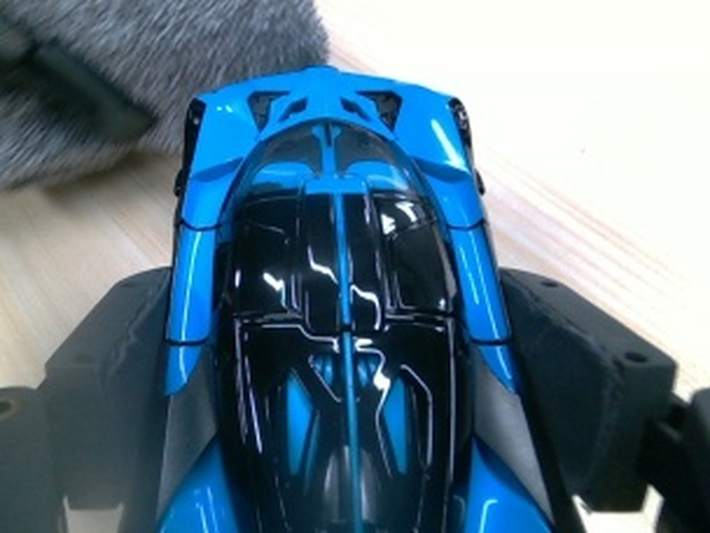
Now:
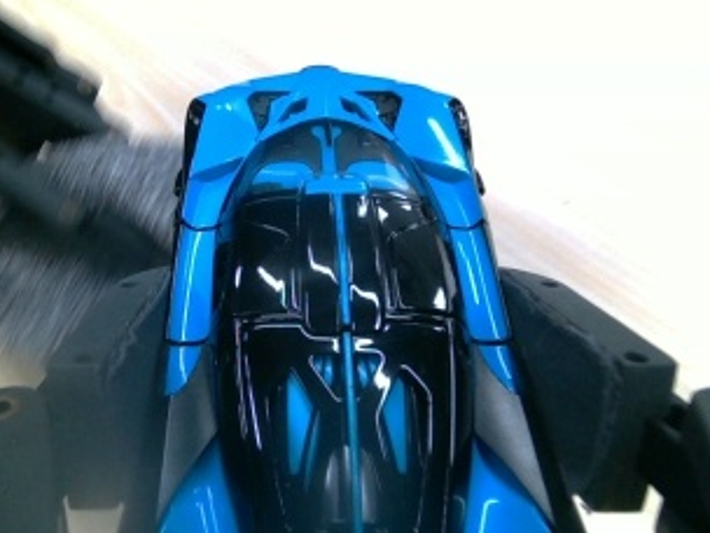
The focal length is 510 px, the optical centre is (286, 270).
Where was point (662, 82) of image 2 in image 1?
[686, 31]
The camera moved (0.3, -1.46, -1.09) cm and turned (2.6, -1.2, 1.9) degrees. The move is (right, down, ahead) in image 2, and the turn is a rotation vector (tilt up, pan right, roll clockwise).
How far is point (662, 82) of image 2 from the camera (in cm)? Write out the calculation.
Match in image 1: (686, 31)
Lens distortion: small
Corrected for the turn = (686, 31) rotated by (-2.6, 1.2, -1.9) degrees = (687, 42)
Shift in y = 42 - 82 = -40 px
Pixels from centre = 42 - 270 = -228 px
Depth = (focal length · move down - pixels from centre · move ahead) / shift = (510 · (-1.46) - (-228) · (-1.09)) / (-40) = (-744.6 - 248.52) / (-40) = -993.12 / (-40) = 24.8 cm
